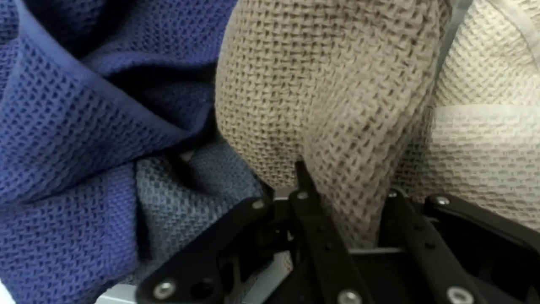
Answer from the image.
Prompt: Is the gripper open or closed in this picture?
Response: It looks closed, pinching some cloth

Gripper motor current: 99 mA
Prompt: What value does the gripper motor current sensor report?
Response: 99 mA

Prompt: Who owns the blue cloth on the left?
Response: I can't tell from the photo who owns it.

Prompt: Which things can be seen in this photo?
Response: Several waffle-textured cloths and a black gripper

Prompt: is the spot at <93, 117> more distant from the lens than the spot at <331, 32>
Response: Yes

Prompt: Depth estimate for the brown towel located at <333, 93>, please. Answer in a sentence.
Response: The distance from the camera to the brown towel located at <333, 93> is 127 millimetres.

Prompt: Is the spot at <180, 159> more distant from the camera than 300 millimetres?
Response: No

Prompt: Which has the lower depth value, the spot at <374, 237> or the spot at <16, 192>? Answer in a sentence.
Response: Of the spot at <374, 237> and the spot at <16, 192>, the camera is closer to the spot at <374, 237>.

